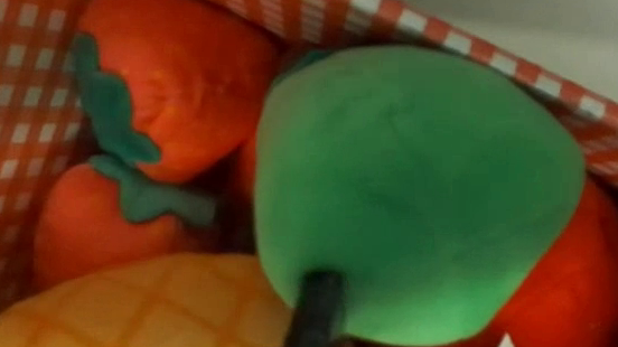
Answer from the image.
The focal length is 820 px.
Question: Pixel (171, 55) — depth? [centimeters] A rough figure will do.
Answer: Close to 22cm.

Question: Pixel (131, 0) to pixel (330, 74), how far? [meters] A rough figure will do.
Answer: Approximately 0.08m.

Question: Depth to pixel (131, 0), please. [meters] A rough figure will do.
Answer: Looks like 0.22m.

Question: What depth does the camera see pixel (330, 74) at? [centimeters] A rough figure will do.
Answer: Maybe 17cm.

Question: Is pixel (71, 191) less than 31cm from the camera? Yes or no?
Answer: Yes

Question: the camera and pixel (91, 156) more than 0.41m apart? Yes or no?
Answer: No

